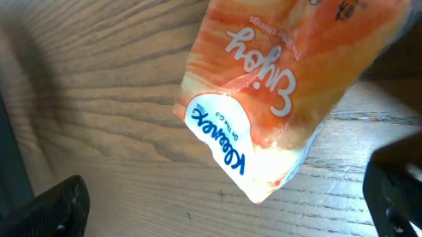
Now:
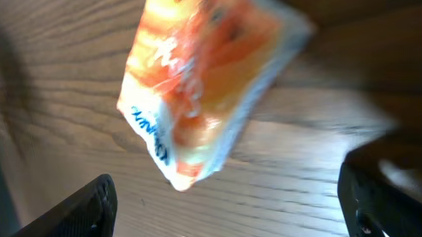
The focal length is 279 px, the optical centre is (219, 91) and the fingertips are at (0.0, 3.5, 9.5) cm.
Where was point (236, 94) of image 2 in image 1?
[344, 84]
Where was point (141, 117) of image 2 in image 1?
[206, 121]
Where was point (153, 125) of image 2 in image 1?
[220, 129]
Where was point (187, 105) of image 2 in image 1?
[270, 102]
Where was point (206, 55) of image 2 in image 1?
[301, 41]
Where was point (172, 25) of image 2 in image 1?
[251, 11]
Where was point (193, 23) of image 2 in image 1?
[280, 7]
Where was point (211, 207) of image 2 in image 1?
[269, 219]
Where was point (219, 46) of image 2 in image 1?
[320, 29]
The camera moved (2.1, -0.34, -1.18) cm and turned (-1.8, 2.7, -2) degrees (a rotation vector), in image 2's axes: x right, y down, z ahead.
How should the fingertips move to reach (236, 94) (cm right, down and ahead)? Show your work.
In image 1: (344, 84)
Lens distortion: small
Without the rotation = (344, 84) rotated by (1.8, -2.7, 2) degrees = (329, 80)
Shift in x = 329 - 236 = 93 px
Pixels from centre = 329 - 219 = 110 px
Depth = (focal length * move right - pixels from centre * move ahead) / shift = (279 * 2.1 - 110 * (-1.18)) / 93 = (585.9 - (-129.8)) / 93 = 715.7 / 93 = 7.7 cm
Right of the camera = (x - centre x) * depth / focal length = (236 - 219) * 7.7 / 279 = 0.5 cm
Down from the camera = (y - centre y) * depth / focal length = (94 - 91) * 7.7 / 279 = 0.1 cm
From the fingertips = (right, down, depth) - fingertips = (0.5, 0.1, 7.7) - (0.0, 3.5, 9.5) = (0.5, -3.4, -1.8) cm
Would closing now pinch that exact spot? no
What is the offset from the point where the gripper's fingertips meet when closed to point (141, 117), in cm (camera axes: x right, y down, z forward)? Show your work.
In image 1: (206, 121)
Lens distortion: small
Without the rotation = (206, 121) rotated by (1.8, -2.7, 2) degrees = (192, 112)
Shift in x = 192 - 141 = 51 px
Pixels from centre = 192 - 219 = -27 px
Depth = (focal length * move right - pixels from centre * move ahead) / shift = (279 * 2.1 - (-27) * (-1.18)) / 51 = (585.9 - 31.86) / 51 = 554.04 / 51 = 10.9 cm
Right of the camera = (x - centre x) * depth / focal length = (141 - 219) * 10.9 / 279 = -3.0 cm
Down from the camera = (y - centre y) * depth / focal length = (117 - 91) * 10.9 / 279 = 1.0 cm
From the fingertips = (right, down, depth) - fingertips = (-3.0, 1.0, 10.9) - (0.0, 3.5, 9.5) = (-3.0, -2.5, 1.4) cm
Would closing now pinch that exact spot? no
